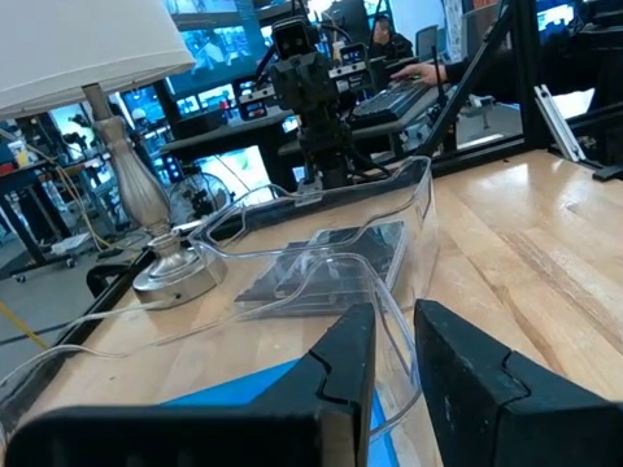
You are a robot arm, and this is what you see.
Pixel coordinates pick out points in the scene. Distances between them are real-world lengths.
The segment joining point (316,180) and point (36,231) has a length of 4183 millimeters.
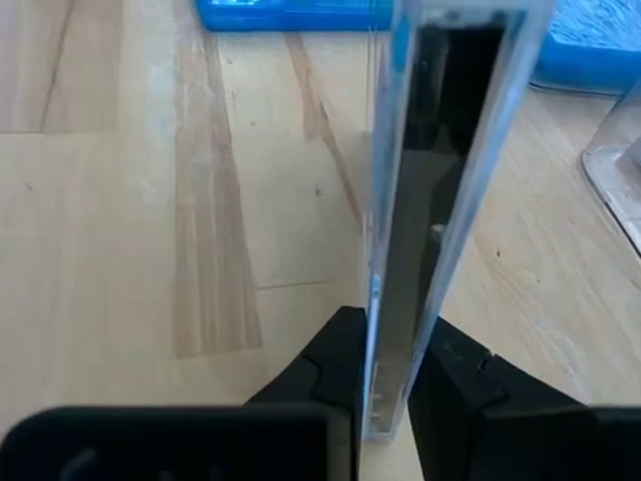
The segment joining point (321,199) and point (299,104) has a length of 60 millimeters.
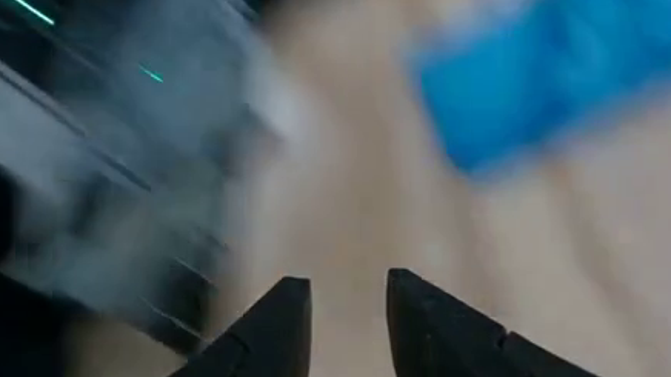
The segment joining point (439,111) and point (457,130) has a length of 27 millimeters.
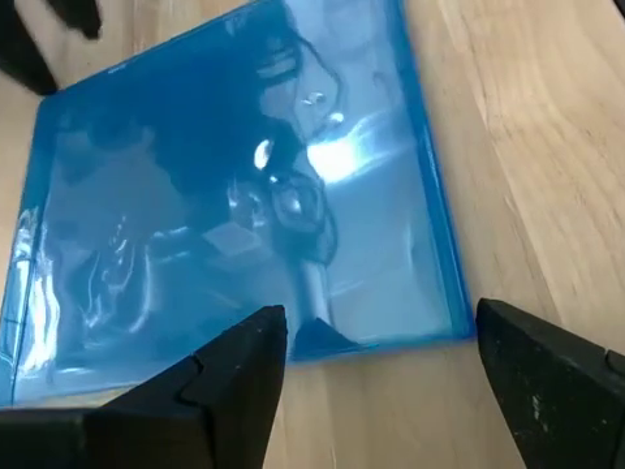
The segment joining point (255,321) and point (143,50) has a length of 136 millimeters.
